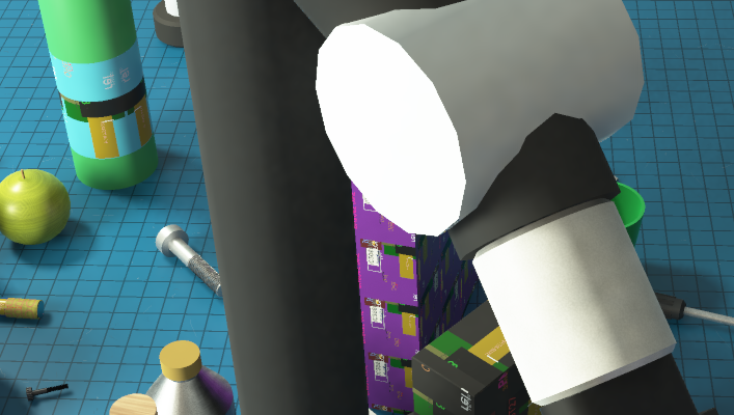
Operator: Find the distance between the spot at 377,334 and the camera.
Robot: It's about 3.8ft away.
Operator: Find the distance between the bolt seen at 180,248 and the camera.
Robot: It's about 4.5ft away.
Operator: Find the distance between the battery seen at 7,307 and the camera.
Robot: It's about 4.3ft away.
Operator: Find the distance between the bottle seen at 194,408 and the camera.
Robot: It's about 3.4ft away.
Operator: Find the distance between the spot at 121,7 and the camera.
Robot: It's about 4.5ft away.
